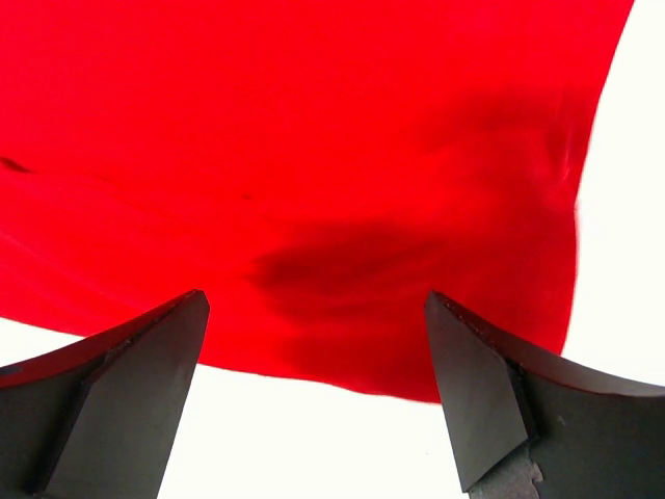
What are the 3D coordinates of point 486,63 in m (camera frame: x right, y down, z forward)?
(0.051, -0.063, 0.133)

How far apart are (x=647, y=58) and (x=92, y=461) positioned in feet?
0.589

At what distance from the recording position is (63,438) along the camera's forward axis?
0.071 metres

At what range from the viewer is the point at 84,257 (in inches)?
8.51

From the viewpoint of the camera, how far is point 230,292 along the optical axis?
0.202 meters

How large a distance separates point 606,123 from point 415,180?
0.064 metres

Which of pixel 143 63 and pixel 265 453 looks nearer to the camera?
pixel 143 63

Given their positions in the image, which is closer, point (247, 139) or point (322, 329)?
point (247, 139)

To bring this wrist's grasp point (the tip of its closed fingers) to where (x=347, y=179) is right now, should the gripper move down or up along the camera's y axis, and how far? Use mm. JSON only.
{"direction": "up", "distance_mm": 47}

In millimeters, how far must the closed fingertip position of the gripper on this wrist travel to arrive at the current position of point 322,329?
51

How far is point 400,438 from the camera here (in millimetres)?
215

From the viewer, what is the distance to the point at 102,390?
0.082 meters

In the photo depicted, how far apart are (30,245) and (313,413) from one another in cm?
18.0

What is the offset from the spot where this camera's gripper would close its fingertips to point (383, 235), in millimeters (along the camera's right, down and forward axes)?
(27, -25, 17)

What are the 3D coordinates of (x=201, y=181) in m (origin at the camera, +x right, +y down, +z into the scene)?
(-0.058, -0.033, 0.179)

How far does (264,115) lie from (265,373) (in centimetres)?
13.3

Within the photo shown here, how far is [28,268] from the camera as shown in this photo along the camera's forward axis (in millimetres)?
231

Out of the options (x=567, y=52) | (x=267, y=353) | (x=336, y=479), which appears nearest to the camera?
(x=567, y=52)

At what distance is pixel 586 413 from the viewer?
0.057 meters

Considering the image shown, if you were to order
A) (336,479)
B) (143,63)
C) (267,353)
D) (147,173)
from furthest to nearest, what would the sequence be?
(336,479)
(267,353)
(147,173)
(143,63)

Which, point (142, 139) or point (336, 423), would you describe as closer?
point (142, 139)

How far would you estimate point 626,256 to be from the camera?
0.147m

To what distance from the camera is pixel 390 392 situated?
201 millimetres

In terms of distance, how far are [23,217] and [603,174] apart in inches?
10.49

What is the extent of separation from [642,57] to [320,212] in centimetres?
11.7

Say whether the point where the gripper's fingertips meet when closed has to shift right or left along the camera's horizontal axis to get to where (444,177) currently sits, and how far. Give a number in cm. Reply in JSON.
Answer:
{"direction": "right", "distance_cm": 4.8}

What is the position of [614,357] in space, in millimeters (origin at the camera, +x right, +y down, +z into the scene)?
(115, 41, 164)
